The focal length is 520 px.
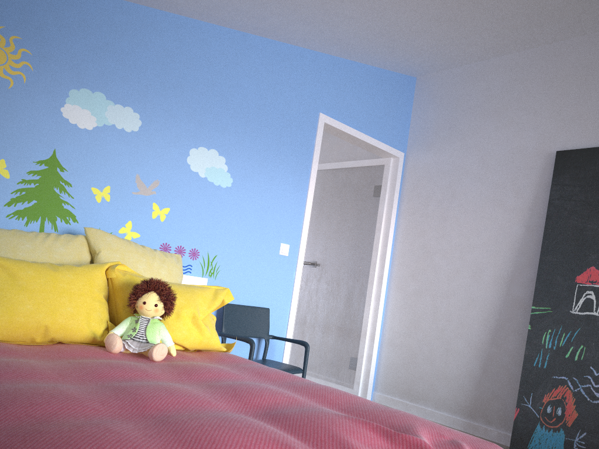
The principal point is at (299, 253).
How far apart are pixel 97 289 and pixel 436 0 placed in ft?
7.73

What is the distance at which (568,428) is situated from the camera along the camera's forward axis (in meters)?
3.03

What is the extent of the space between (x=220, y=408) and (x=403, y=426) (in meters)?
0.54

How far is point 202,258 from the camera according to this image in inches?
126

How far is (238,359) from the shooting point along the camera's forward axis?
233cm

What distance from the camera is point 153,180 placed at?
2.95 m

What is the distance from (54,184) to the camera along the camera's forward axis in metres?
2.60

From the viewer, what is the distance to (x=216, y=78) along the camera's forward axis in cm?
320

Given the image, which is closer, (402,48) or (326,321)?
(402,48)

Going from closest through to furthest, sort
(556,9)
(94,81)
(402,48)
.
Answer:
(94,81)
(556,9)
(402,48)

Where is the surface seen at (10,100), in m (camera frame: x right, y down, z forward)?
(-1.37, -0.72, 2.45)

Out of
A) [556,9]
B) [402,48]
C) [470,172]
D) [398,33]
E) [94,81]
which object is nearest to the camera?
[94,81]

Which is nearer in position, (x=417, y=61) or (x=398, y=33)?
(x=398, y=33)

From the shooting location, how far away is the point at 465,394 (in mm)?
3743

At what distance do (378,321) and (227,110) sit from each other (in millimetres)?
2134

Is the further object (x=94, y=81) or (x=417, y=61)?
(x=417, y=61)

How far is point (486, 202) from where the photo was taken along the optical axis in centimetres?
387

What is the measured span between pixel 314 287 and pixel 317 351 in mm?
594

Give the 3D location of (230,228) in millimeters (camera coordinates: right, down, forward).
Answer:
(-444, -158, 3317)

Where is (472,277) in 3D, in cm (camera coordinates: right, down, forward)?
(129, 18, 386)

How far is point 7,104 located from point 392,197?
2941 millimetres

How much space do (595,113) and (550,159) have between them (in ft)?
1.27

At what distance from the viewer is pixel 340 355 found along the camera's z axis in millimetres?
4520
